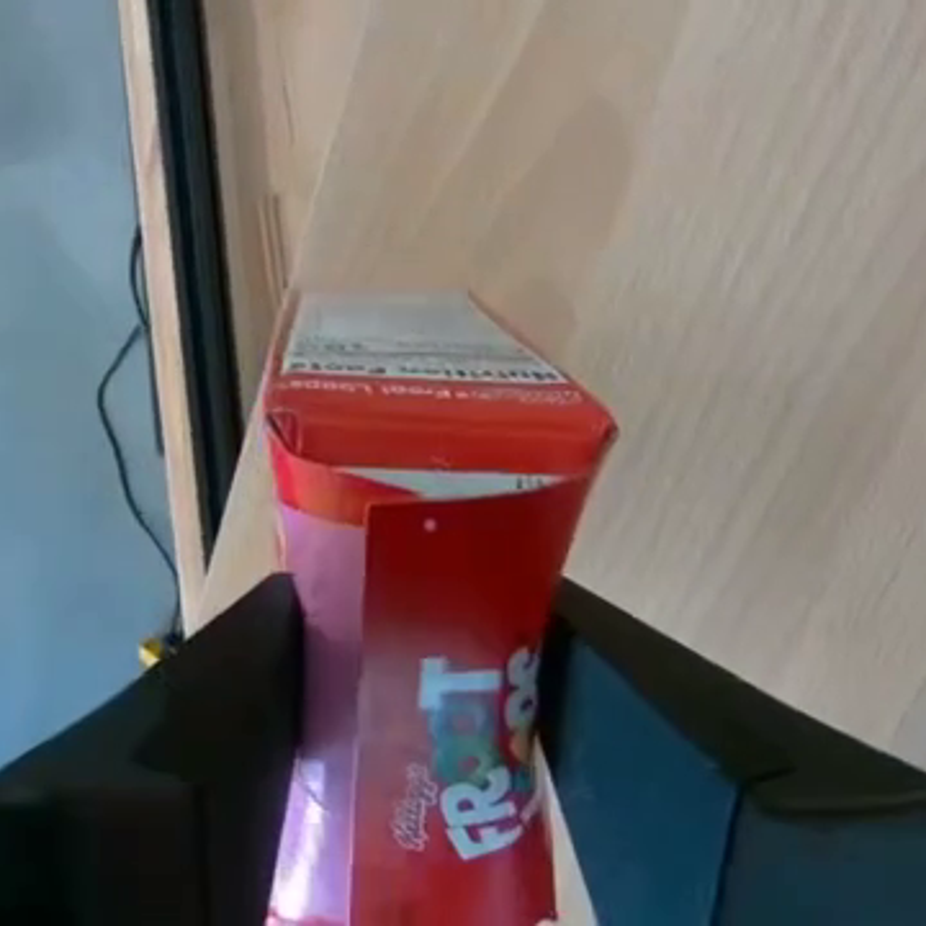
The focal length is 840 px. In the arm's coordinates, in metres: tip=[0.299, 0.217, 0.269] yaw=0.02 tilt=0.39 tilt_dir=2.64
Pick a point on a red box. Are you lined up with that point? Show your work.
Red box: at (428, 556)
Going straight down, the gripper lands at: (427, 615)
Offset right in the image ≈ 0.007 m
Offset up in the image ≈ 0.016 m
Image right, in the arm's axes = (cos(yaw), sin(yaw)) = (cos(0.02), sin(0.02)) = (1.000, 0.020)
Image up, in the arm's axes = (-sin(yaw), cos(yaw)) = (-0.020, 1.000)
Move = offset right * image right + offset up * image up = 0.007 * (1.000, 0.020) + 0.016 * (-0.020, 1.000) = (0.007, 0.016) m
New position = tip + move = (0.299, 0.217) + (0.007, 0.016) = (0.306, 0.233) m
Length of the move = sqrt(0.007^2 + 0.016^2) = 0.017 m
Lined up (within 0.02 m)? 0.017 < 0.02, so yes
